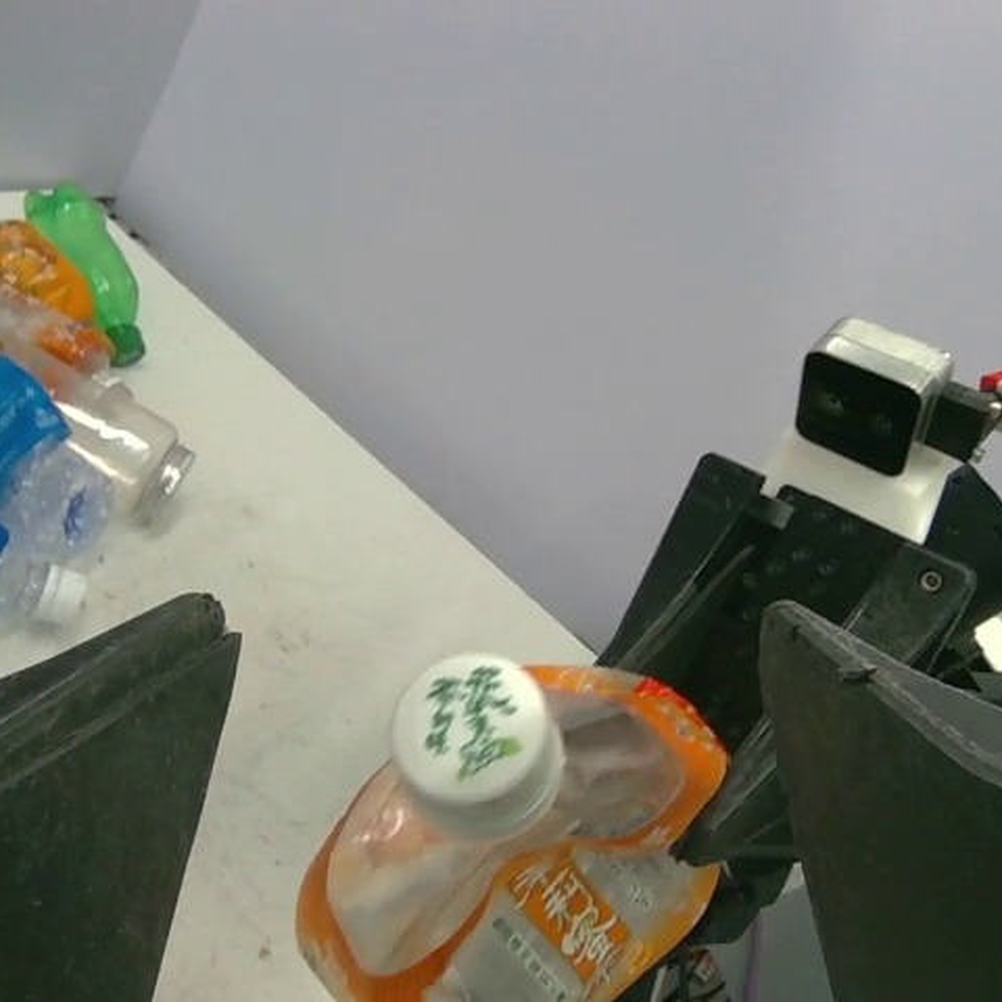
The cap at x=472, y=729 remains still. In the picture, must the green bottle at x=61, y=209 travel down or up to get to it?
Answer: down
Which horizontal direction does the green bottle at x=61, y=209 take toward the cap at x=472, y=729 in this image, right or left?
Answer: right
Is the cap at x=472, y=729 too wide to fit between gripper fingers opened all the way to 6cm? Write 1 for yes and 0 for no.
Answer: 0
